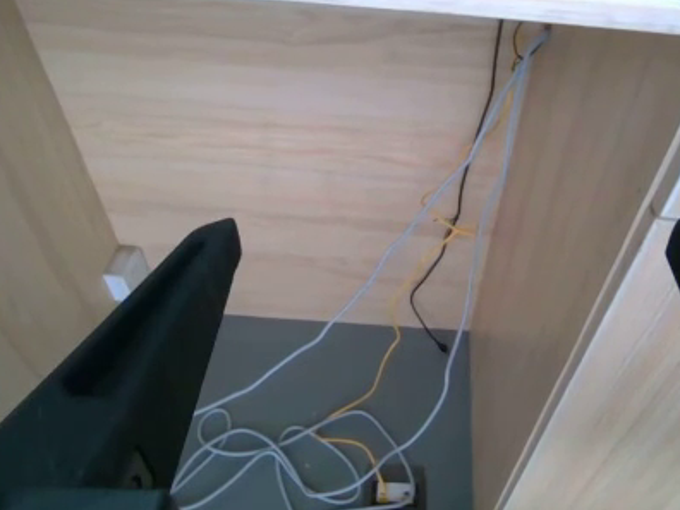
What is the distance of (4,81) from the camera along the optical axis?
895 mm

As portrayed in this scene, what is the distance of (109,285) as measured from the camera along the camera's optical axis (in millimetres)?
1190

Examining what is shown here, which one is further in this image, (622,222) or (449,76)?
(449,76)

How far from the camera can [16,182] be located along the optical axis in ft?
3.058

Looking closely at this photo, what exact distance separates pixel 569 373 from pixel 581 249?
0.121m

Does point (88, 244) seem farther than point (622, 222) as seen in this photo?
Yes

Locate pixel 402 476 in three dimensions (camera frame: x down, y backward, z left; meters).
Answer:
(0.419, -1.078, -0.121)

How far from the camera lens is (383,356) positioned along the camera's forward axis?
1.245 meters

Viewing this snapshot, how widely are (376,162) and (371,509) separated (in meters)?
0.622

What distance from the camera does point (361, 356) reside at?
4.099 ft

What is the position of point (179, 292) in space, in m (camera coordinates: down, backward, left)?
(0.007, -0.105, 0.027)

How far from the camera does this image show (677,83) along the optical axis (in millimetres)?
354

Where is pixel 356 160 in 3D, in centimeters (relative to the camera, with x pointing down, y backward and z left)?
(-15.9, -99.2, -3.1)

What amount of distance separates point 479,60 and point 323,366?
0.707m

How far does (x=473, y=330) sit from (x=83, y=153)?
80.2cm

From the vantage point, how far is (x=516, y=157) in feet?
2.816

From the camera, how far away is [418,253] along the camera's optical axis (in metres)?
1.124

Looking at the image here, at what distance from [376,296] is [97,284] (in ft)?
1.760

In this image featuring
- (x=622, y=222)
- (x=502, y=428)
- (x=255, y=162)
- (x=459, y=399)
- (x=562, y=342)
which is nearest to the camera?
(x=622, y=222)

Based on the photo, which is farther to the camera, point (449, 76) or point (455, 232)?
point (455, 232)

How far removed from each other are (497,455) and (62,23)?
2.991 ft

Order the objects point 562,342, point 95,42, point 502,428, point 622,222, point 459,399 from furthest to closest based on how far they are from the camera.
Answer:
point 459,399, point 95,42, point 502,428, point 562,342, point 622,222

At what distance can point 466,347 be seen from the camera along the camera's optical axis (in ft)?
4.049
